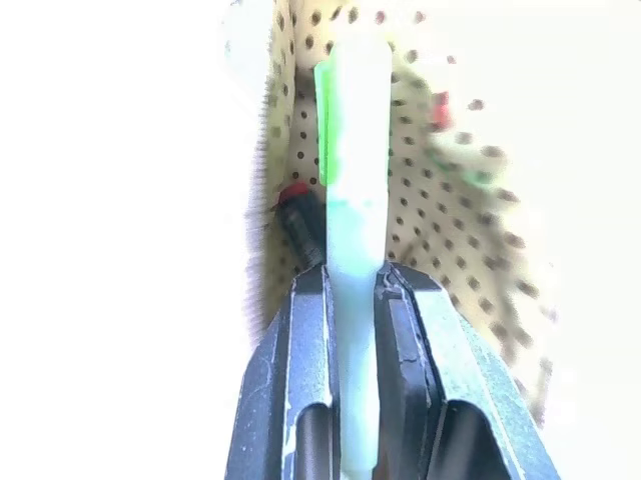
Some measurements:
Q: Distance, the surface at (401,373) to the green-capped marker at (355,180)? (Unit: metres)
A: ~0.048 metres
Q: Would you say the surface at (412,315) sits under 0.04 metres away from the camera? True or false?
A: false
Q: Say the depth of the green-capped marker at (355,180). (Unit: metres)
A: ~0.096 metres
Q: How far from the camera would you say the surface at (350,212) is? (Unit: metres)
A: ~0.096 metres
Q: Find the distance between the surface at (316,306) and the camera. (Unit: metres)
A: ~0.075 metres
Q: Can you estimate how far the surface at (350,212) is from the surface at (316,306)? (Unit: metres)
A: ~0.030 metres
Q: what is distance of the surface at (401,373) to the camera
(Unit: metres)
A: ~0.064 metres
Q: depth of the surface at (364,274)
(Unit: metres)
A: ~0.097 metres
